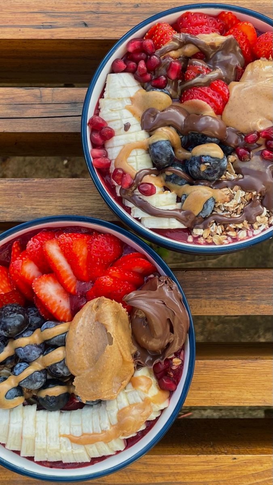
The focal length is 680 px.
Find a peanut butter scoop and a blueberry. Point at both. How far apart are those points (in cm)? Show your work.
Peanut butter scoop: pixel (100, 349), depth ≈ 38.1 cm
Blueberry: pixel (210, 169), depth ≈ 38.1 cm
Difference across the image ≈ 11.9 cm
Depth difference = 38.1 - 38.1 = 0.0 cm
Distance = √(difference across the image² + depth difference²) = √(11.9² + 0.0²) = 11.9 cm
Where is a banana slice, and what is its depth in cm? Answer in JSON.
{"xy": [28, 431], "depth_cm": 38.8}
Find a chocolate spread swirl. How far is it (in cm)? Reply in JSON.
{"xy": [157, 320], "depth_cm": 37.8}
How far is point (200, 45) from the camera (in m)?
0.40
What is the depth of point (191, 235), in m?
0.40
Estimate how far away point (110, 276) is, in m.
0.40
